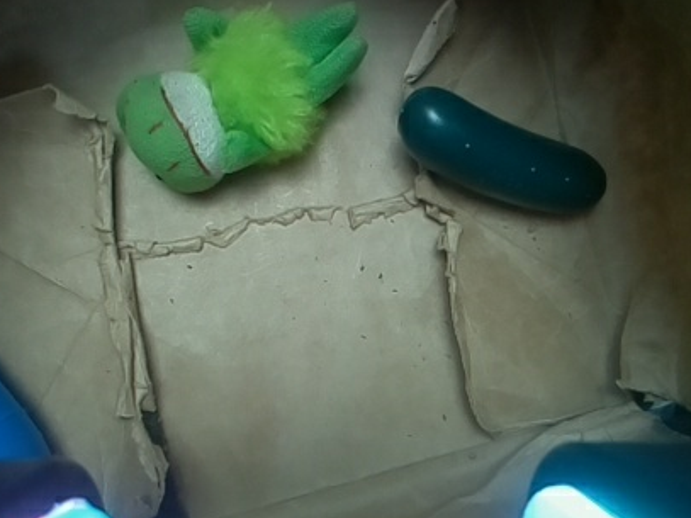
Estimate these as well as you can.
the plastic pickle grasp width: 2.2 cm.
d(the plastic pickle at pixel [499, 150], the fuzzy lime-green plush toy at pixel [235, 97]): 7.9 cm.
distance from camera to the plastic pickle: 16.4 cm.
